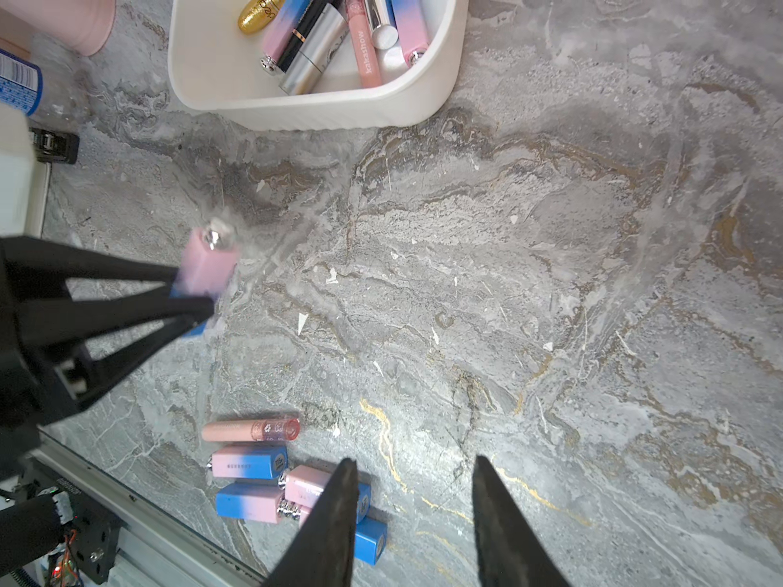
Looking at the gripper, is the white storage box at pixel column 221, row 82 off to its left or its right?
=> Left
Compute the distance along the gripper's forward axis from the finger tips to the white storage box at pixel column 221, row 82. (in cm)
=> 28.3 cm
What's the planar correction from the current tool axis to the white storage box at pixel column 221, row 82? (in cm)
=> Left 18.1 cm, up 11.2 cm
